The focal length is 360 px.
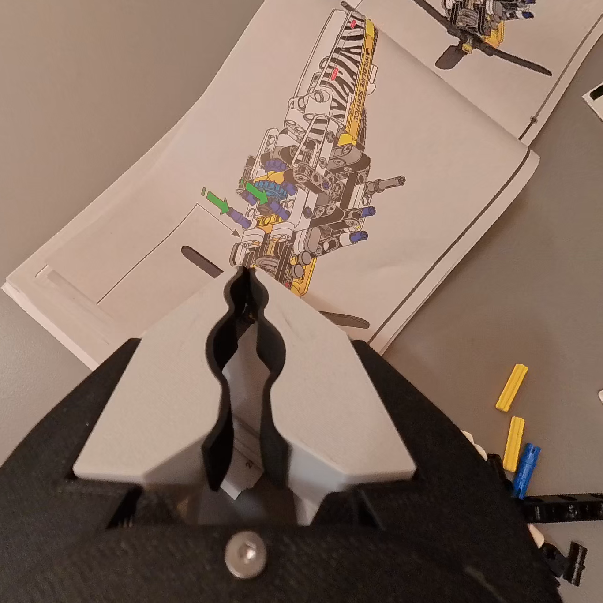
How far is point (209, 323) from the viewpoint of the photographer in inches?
3.93

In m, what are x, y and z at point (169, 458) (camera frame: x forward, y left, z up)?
(0.063, 0.025, -0.030)

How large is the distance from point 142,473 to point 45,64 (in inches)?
7.13

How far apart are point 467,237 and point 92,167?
156mm

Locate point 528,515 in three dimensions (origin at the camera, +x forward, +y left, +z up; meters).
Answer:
(0.162, -0.093, -0.091)

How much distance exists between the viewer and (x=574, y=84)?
216mm

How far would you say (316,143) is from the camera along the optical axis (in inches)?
5.67

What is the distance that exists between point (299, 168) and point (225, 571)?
0.433 ft

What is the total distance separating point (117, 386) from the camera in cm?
7.6

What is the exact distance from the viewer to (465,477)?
2.69 inches

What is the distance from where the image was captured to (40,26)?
0.147m

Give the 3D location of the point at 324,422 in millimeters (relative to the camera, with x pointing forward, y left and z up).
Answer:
(75, -4, -26)

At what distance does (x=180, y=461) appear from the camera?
0.207ft

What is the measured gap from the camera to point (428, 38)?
0.615 feet

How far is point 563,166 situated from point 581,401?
118 millimetres

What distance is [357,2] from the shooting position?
180mm

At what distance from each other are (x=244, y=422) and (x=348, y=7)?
0.174 m
